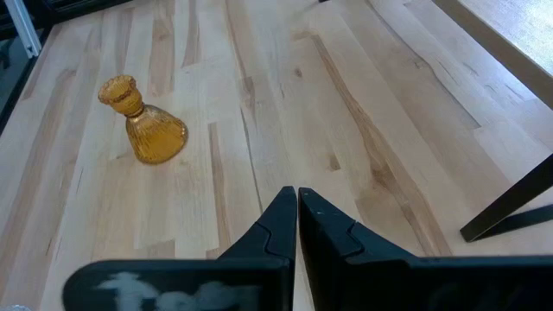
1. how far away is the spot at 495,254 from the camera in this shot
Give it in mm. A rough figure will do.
214 millimetres
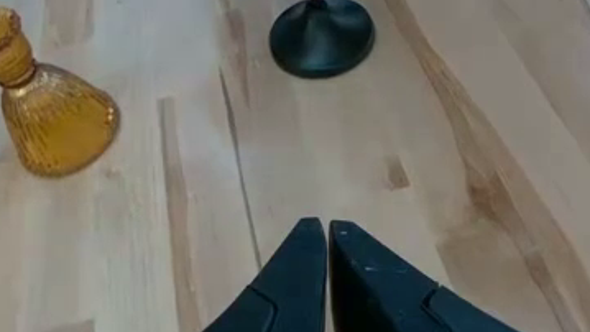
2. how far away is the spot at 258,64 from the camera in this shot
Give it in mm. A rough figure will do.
347 millimetres
